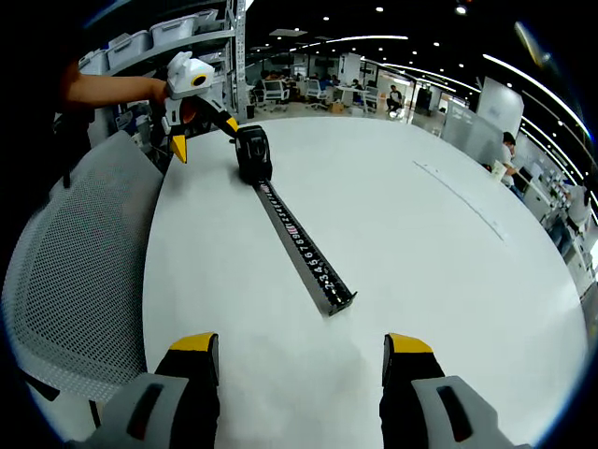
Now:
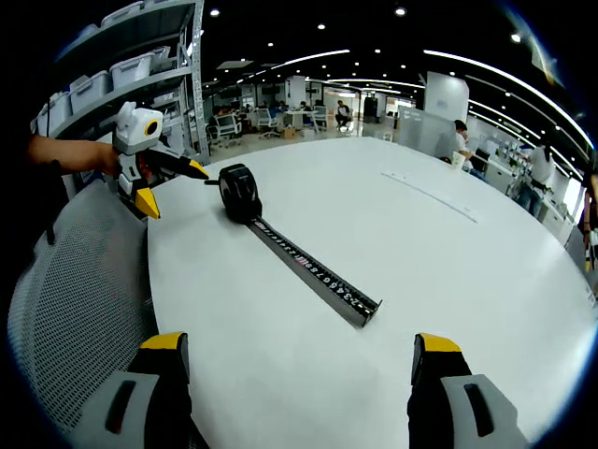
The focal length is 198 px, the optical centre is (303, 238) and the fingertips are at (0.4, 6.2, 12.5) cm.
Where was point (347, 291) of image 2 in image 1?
[325, 272]
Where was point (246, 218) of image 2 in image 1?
[254, 179]
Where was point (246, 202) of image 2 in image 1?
[256, 163]
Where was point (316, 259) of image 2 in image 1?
[305, 231]
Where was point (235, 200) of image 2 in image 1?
[246, 160]
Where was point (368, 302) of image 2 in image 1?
[343, 290]
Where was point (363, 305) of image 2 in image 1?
[336, 291]
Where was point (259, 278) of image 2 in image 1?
[246, 239]
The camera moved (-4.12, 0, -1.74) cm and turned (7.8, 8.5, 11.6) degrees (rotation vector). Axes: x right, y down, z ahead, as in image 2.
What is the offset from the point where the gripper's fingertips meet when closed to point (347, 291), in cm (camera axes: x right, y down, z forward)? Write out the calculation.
In image 1: (325, 272)
Lens distortion: small
Corrected for the turn = (325, 272) rotated by (-7.8, -8.5, -11.6) degrees = (305, 298)
Shift in x = 305 - 347 = -42 px
Pixels from centre = 305 - 303 = 2 px
Depth = (focal length * move right - pixels from centre * move ahead) / shift = (198 * (-4.12) - 2 * (-1.74)) / (-42) = (-815.76 - (-3.48)) / (-42) = -812.28 / (-42) = 19.3 cm
Right of the camera ~ 4.5 cm
Down from the camera ~ 5.5 cm
From the fingertips = (right, down, depth) - fingertips = (4.5, 5.5, 19.3) - (0.4, 6.2, 12.5) = (4.1, -0.7, 6.8) cm
Is that point where the fingertips would close? no
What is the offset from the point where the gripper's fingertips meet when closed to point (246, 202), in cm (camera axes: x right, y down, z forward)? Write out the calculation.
In image 1: (256, 163)
Lens distortion: small
Corrected for the turn = (256, 163) rotated by (-7.8, -8.5, -11.6) degrees = (214, 203)
Shift in x = 214 - 246 = -32 px
Pixels from centre = 214 - 303 = -89 px
Depth = (focal length * move right - pixels from centre * move ahead) / shift = (198 * (-4.12) - (-89) * (-1.74)) / (-32) = (-815.76 - 154.86) / (-32) = -970.62 / (-32) = 30.3 cm
Right of the camera ~ -9.1 cm
Down from the camera ~ -5.7 cm
From the fingertips = (right, down, depth) - fingertips = (-9.1, -5.7, 30.3) - (0.4, 6.2, 12.5) = (-9.5, -11.9, 17.8) cm
Is that point where the fingertips would close? no
